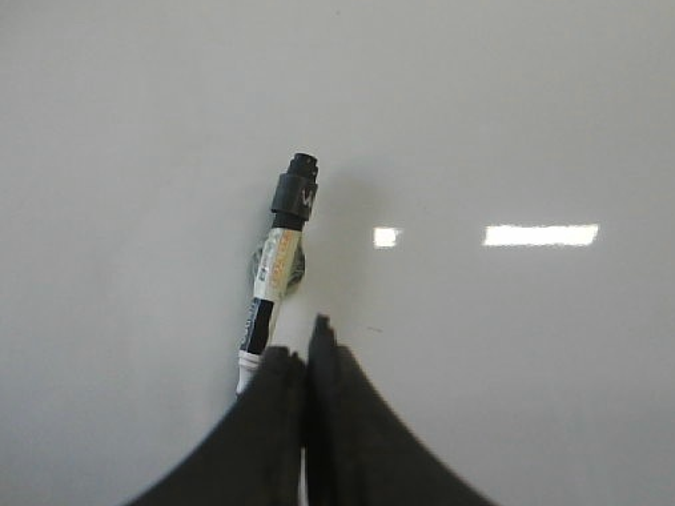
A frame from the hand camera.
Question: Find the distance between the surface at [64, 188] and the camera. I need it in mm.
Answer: 374 millimetres.

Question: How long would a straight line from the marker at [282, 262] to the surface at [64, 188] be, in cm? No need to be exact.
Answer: 14 centimetres.

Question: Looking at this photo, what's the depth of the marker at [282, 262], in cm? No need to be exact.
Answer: 34 centimetres.

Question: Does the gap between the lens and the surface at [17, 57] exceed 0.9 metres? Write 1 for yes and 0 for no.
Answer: 0

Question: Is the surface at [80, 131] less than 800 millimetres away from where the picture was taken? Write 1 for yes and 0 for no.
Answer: 1

